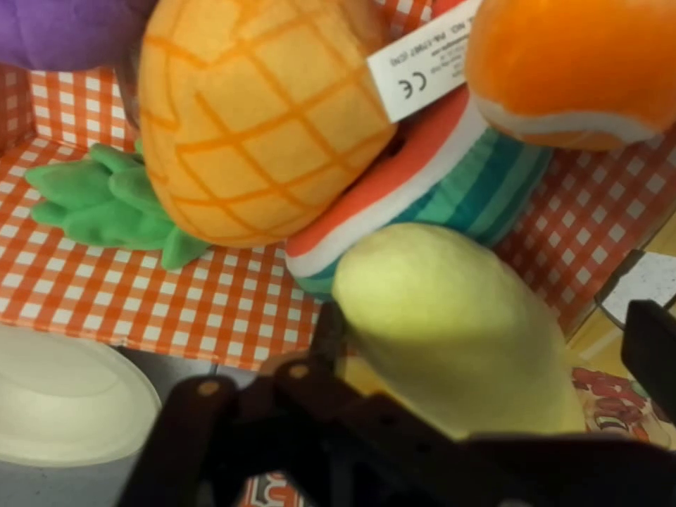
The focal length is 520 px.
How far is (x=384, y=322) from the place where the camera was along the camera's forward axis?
0.473ft

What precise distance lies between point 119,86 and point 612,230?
20.4 centimetres

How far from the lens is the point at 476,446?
0.091 meters

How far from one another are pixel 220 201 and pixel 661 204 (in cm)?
14.0

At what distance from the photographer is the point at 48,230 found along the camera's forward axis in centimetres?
21.8

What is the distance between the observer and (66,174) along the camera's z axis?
0.655 feet

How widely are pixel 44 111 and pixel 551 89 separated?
0.225m

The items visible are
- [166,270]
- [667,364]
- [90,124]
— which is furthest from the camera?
[90,124]

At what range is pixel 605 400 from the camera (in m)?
0.276

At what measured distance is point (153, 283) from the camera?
0.217 m

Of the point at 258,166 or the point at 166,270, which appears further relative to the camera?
the point at 166,270

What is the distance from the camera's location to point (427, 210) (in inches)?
5.82

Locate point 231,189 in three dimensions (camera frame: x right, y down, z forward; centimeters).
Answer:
(-3.1, -1.9, 15.4)

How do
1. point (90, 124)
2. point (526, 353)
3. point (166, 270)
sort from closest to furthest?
point (526, 353) → point (166, 270) → point (90, 124)

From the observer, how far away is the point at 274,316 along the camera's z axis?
0.734ft

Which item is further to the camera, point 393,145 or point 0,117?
point 0,117

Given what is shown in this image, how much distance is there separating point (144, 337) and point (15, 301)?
46mm

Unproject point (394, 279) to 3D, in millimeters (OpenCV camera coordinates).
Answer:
(16, 7, 142)

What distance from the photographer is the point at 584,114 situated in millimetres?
104

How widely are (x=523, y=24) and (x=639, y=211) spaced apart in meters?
0.097

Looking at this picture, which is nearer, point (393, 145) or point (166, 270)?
point (393, 145)

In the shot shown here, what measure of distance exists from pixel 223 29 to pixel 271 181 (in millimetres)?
41

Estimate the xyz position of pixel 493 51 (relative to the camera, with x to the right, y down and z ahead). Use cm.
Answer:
(3.2, -4.2, 10.5)
